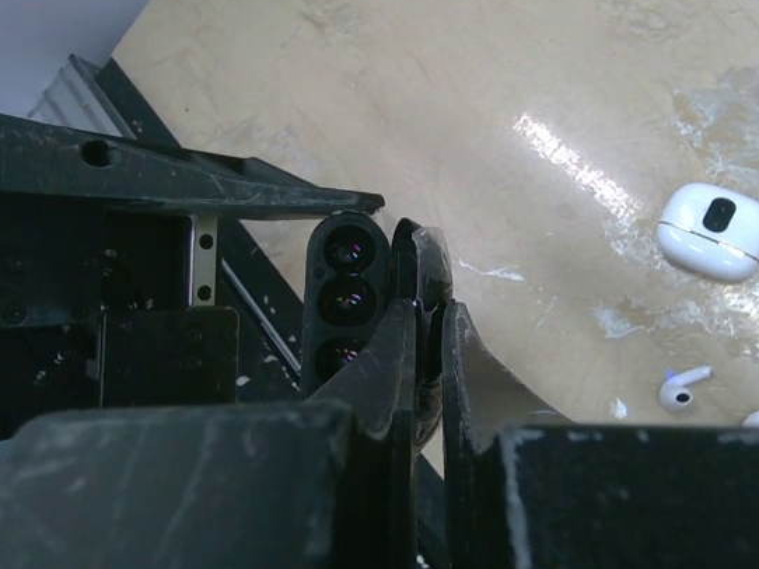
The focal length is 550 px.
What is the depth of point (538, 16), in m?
0.372
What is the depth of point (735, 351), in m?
0.285
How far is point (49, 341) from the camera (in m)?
0.178
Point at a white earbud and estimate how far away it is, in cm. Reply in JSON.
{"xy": [675, 398], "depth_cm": 27.7}
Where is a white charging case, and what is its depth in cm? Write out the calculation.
Pixel: (713, 230)
Opposite edges: (698, 272), (731, 190)
Size in the image = √((731 - 698)² + (272 - 190)²) = 88 px
Real size ≈ 4.5 cm
Depth = focal length · real size / size in the image = 550 · 4.5 / 88 = 28.1 cm
